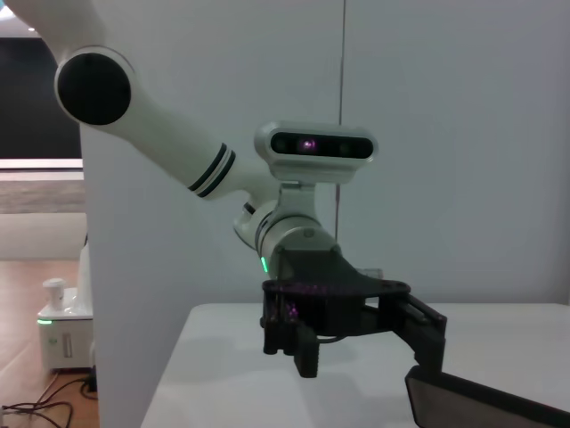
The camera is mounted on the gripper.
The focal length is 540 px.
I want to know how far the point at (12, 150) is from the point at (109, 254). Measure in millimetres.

approximately 4348mm

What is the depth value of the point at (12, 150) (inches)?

approximately 182.1in

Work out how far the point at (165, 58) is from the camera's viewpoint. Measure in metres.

approximately 0.807m

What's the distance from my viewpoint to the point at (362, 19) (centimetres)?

approximately 80.1cm

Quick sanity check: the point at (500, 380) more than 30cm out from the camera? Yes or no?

yes

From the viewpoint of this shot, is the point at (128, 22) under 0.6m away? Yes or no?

no

